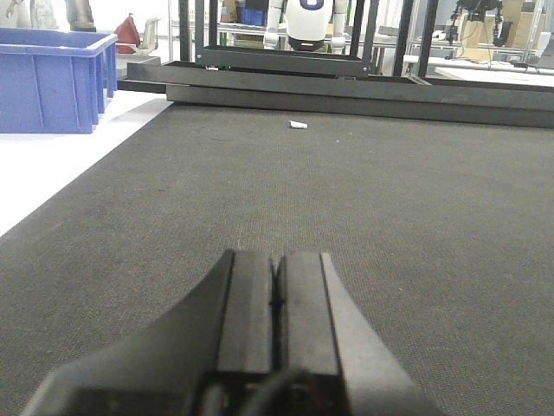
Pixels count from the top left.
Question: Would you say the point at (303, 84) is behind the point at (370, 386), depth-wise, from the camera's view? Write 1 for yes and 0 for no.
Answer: 1

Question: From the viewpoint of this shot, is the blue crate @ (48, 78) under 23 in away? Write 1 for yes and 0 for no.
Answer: 0

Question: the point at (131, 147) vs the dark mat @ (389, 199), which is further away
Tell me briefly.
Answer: The point at (131, 147) is the farther one.

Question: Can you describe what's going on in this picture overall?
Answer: A wide, dark grey surface fills most of the view, with the dark gripper fingers pointing forward from the bottom edge. A blue plastic bin sits at the upper left, and a small white item lies near the far edge of the surface. Behind a dark frame at the back there is a white robot-like machine and some cluttered shelves or work areas.

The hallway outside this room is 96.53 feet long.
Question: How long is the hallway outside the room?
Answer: The hallway outside the room is 96.53 feet long.

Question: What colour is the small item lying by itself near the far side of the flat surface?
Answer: White

